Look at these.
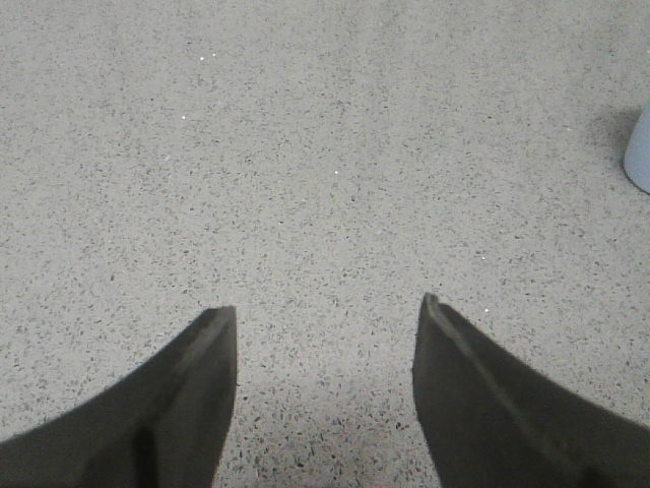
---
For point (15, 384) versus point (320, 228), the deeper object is point (320, 228).
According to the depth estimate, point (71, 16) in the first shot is 48 cm from the camera.
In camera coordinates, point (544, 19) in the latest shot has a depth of 49 cm.
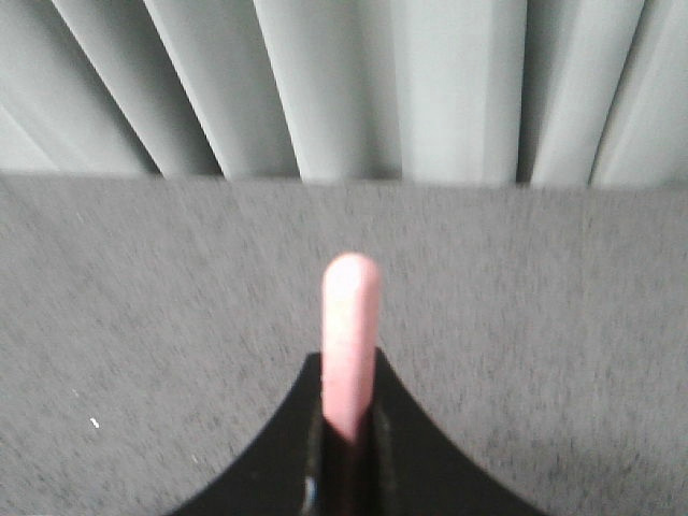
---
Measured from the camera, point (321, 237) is 43 cm away.
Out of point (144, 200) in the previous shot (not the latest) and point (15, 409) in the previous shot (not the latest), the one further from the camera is point (144, 200) in the previous shot (not the latest).
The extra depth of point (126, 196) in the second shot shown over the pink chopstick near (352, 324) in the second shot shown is 43 cm.
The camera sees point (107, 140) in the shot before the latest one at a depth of 39 cm.
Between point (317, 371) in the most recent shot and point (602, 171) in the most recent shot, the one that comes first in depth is point (317, 371) in the most recent shot.
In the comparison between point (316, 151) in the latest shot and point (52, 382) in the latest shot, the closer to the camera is point (52, 382) in the latest shot.
